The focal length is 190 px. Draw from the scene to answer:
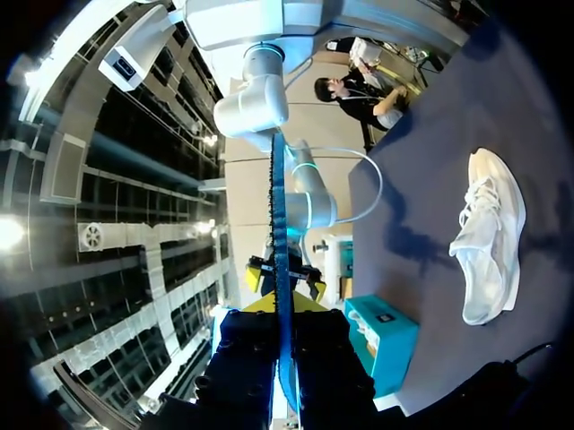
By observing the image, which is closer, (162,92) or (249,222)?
(249,222)

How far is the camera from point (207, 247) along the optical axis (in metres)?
6.94

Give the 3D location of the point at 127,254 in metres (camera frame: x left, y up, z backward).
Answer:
(3.800, -0.857, -3.355)

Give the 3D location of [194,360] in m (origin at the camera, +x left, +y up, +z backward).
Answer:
(3.239, -5.031, -4.773)

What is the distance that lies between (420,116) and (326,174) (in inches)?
74.70

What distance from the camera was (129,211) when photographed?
11.737ft

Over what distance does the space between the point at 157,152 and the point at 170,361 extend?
242.54 inches

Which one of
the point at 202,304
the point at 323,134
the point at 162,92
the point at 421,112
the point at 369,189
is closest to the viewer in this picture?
the point at 421,112

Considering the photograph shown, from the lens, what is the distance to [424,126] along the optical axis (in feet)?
1.19

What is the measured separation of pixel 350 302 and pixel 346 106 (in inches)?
57.30

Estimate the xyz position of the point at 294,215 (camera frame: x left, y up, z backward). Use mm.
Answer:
(-25, 10, -499)

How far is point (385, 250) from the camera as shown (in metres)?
0.67

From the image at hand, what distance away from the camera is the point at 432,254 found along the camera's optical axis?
1.252 feet

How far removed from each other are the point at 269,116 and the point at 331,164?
6.494 feet

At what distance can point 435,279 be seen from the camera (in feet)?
1.18

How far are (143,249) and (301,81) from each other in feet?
16.39

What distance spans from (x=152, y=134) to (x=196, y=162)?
7.598 feet

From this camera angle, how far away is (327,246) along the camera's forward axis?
77.61 inches

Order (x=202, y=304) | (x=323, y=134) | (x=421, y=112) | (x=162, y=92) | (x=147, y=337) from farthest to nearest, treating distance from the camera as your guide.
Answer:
(x=202, y=304) > (x=162, y=92) > (x=147, y=337) > (x=323, y=134) > (x=421, y=112)

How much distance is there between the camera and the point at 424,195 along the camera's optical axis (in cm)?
41.5

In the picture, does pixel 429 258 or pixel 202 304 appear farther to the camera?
pixel 202 304

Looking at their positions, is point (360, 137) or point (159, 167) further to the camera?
point (159, 167)

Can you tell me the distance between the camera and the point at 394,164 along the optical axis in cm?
56.3
